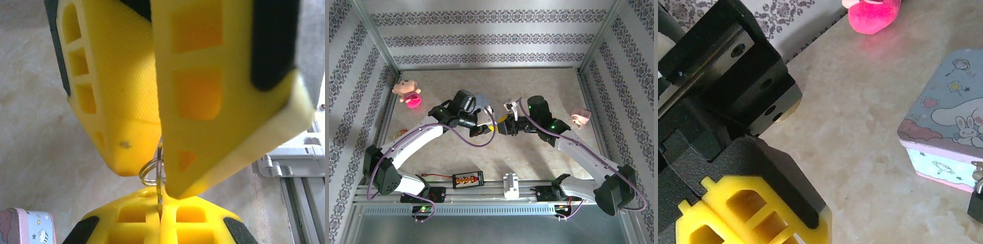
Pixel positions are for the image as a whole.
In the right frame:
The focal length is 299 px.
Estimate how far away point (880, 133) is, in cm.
41.6
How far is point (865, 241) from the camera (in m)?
0.34
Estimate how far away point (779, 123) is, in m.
0.56
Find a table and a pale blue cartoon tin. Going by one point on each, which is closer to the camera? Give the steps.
Table: pixel (888, 198), depth ≈ 35.6 cm
Pale blue cartoon tin: pixel (958, 111), depth ≈ 28.4 cm
Comparison: 28.4 < 35.6
Answer: pale blue cartoon tin
